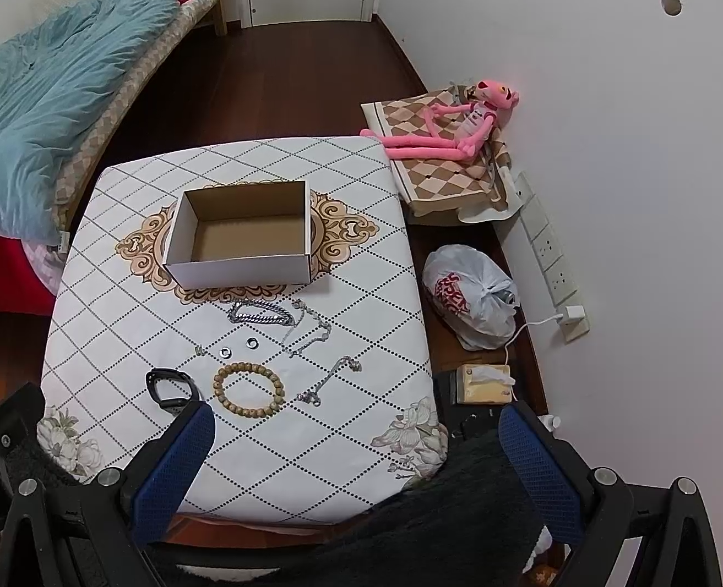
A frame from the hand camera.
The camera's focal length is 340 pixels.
<question>How far off is the tissue box at column 487, row 383 from whoever took this picture? Use cm. Answer in a sentence.</question>
<answer>The camera sees the tissue box at column 487, row 383 at a depth of 76.6 centimeters.</answer>
<question>what depth is the wall power strip at column 552, row 262 at
Use cm. Answer in a sentence.</question>
<answer>From the viewpoint of this photo, the wall power strip at column 552, row 262 is 72.9 centimeters away.</answer>
<question>From this vantage point, how far off is the empty white cardboard box at column 240, row 241? Use cm. Answer in a sentence.</question>
<answer>The empty white cardboard box at column 240, row 241 sits 46.3 centimeters from the camera.</answer>
<question>Checking: how far is the patterned table at column 359, row 290 from my camera right now? Use cm. Answer in a sentence.</question>
<answer>From the lens, the patterned table at column 359, row 290 is about 44.8 centimeters away.</answer>
<question>Give the depth of the white plastic bag at column 472, row 296 relative to the camera. Use cm. Answer in a sentence.</question>
<answer>The distance from the camera to the white plastic bag at column 472, row 296 is 76.5 centimeters.</answer>
<question>Quick one: depth of the surface at column 472, row 288? Use cm. Answer in a sentence.</question>
<answer>The distance between the lens and the surface at column 472, row 288 is 77.5 centimeters.</answer>
